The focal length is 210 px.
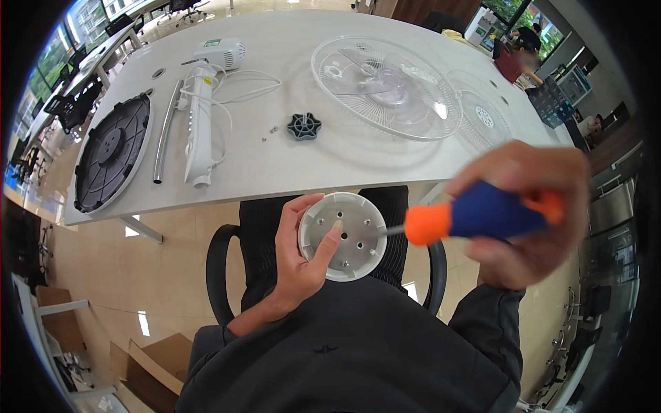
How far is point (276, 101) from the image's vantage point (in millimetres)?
480

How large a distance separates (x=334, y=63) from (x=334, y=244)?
53.3 centimetres

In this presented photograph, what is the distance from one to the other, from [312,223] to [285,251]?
0.154 feet

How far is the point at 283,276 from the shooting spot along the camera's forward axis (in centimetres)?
23.8

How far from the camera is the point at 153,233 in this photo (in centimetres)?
100.6

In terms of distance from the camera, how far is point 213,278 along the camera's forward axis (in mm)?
432

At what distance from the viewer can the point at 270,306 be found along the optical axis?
259 millimetres

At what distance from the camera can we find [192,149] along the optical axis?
0.346m

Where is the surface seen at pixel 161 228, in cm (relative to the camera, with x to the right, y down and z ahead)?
(-105.4, 13.2, 102.8)

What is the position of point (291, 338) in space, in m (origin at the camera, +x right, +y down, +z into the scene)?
(-0.052, 0.187, 0.259)

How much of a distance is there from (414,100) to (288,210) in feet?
1.778

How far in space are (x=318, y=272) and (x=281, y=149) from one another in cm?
30.6

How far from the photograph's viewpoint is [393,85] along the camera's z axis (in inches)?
19.84

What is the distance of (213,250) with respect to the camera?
17.98 inches

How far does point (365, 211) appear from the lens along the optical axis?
10.06 inches

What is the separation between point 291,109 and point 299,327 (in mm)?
471

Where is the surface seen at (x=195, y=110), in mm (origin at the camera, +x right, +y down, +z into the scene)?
(-295, -219, 368)
